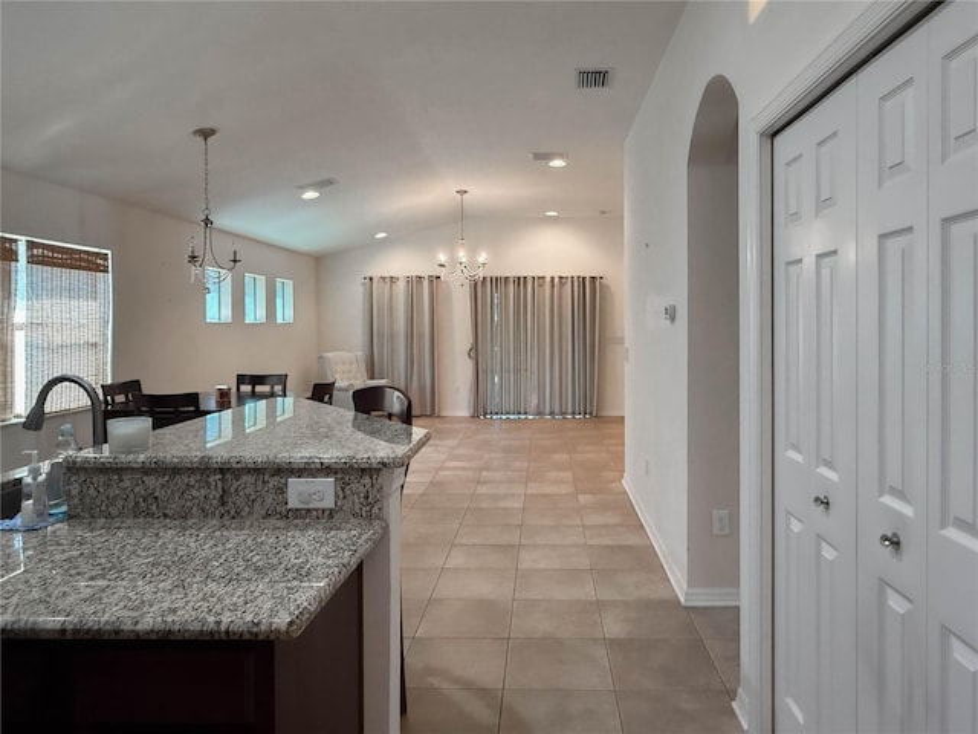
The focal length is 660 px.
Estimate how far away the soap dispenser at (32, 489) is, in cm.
159.1
